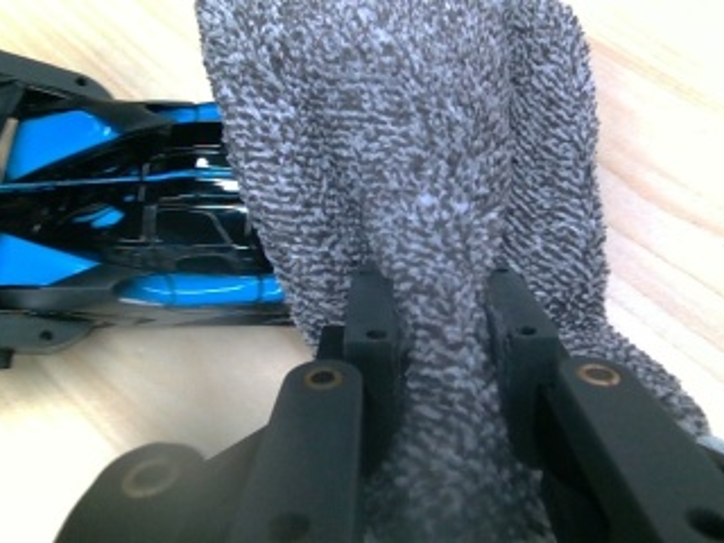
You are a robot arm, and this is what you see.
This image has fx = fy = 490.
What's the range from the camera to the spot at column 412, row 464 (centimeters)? 7.5
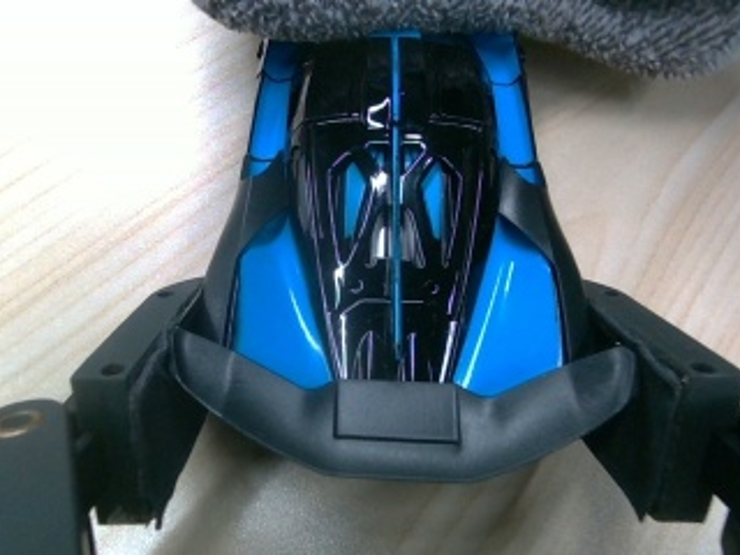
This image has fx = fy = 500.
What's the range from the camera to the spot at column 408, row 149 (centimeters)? 8.3
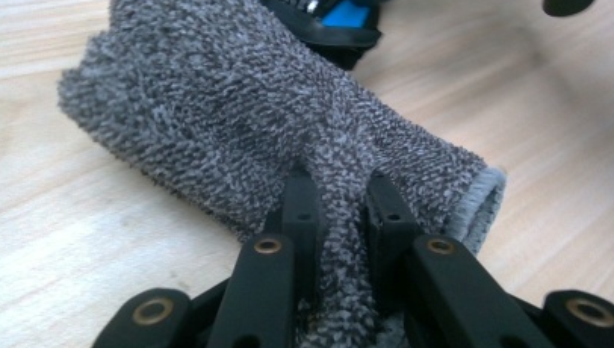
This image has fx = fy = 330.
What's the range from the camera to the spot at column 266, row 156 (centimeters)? 8.7
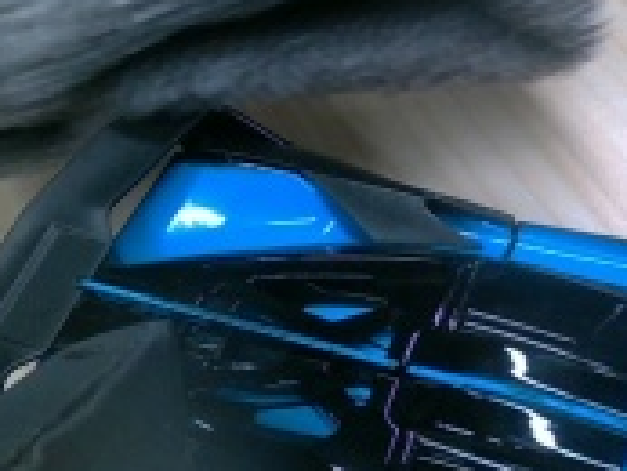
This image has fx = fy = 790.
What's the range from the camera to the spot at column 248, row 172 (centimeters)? 12.0
